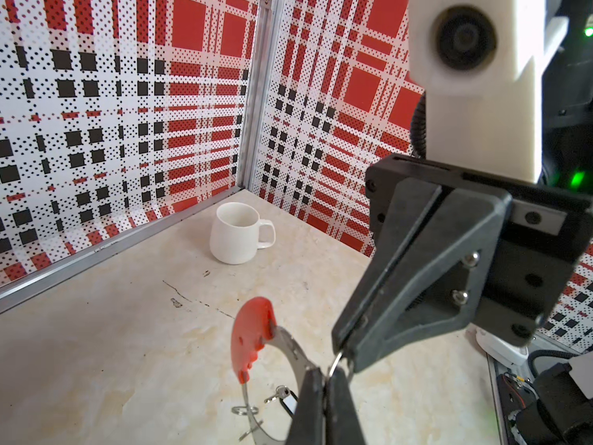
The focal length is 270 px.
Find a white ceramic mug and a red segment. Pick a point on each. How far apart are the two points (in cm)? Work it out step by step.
White ceramic mug: at (235, 232), depth ≈ 48.8 cm
Red segment: at (188, 29), depth ≈ 46.5 cm
Offset in the image plane ≈ 34.1 cm
Depth offset = 48.8 - 46.5 = 2.3 cm
Straight-line distance = √(offset in the image plane² + depth offset²) = √(34.1² + 2.3²) = 34.2 cm
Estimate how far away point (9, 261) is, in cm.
39.4
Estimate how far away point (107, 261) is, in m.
0.449
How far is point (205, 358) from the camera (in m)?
0.379
